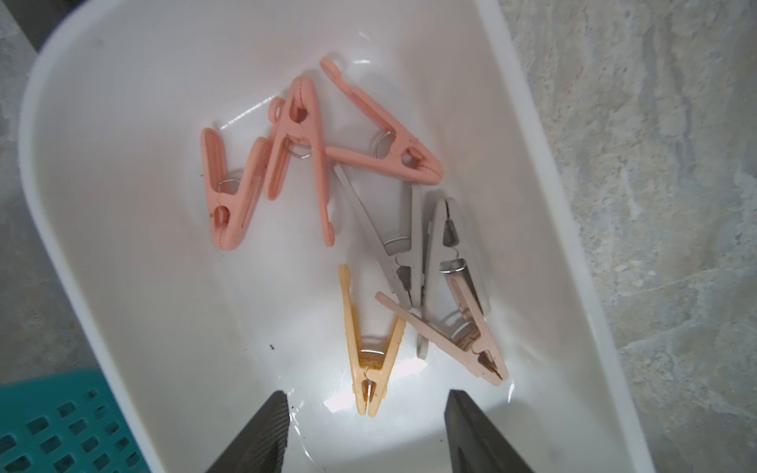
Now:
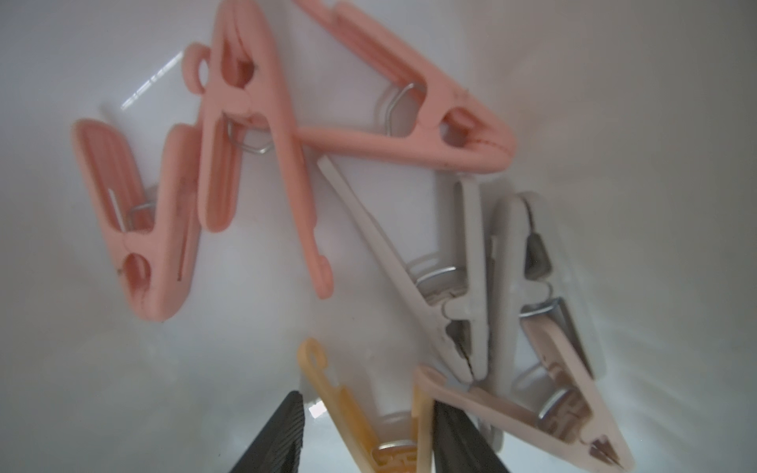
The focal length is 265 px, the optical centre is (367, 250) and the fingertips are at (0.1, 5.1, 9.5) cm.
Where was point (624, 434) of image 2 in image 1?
[508, 361]
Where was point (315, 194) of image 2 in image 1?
[330, 185]
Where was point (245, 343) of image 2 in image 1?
[275, 273]
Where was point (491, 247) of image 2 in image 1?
[428, 227]
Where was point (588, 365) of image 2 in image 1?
[480, 306]
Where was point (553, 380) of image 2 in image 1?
[465, 320]
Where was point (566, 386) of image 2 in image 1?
[470, 320]
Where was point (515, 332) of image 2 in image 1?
[437, 277]
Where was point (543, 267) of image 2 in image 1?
[455, 241]
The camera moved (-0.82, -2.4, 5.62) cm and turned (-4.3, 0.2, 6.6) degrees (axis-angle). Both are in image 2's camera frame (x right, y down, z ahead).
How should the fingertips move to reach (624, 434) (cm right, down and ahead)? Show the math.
In image 1: (508, 361)
Lens distortion: small
Without the rotation = (508, 361) rotated by (4.3, -0.2, -6.6) degrees = (514, 322)
Disparity in y = 322 - 434 = -112 px
Pixels from centre = 322 - 250 = 72 px
Depth = (focal length * move down - pixels from centre * move ahead) / disparity = (265 * (-2.4) - 72 * 5.62) / (-112) = (-636 - 404.64) / (-112) = -1040.64 / (-112) = 9.3 cm
Right of the camera ~ 9.1 cm
Down from the camera ~ 6.0 cm
From the fingertips = (right, down, depth) - fingertips = (9.1, 6.0, 9.3) - (0.1, 5.1, 9.5) = (9.0, 0.9, -0.2) cm
Between the fingers? no
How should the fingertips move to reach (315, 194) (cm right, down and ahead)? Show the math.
In image 1: (330, 185)
Lens distortion: small, but non-square pixels can throw off triangulation
Estimated depth ~ 8.5 cm
Right of the camera = (x - centre x) * depth / focal length = (315 - 367) * 8.5 / 265 = -1.7 cm
Down from the camera = (y - centre y) * depth / focal length = (194 - 250) * 8.5 / 265 = -1.8 cm
From the fingertips = (right, down, depth) - fingertips = (-1.7, -1.8, 8.5) - (0.1, 5.1, 9.5) = (-1.8, -6.9, -1.0) cm
Between the fingers? no
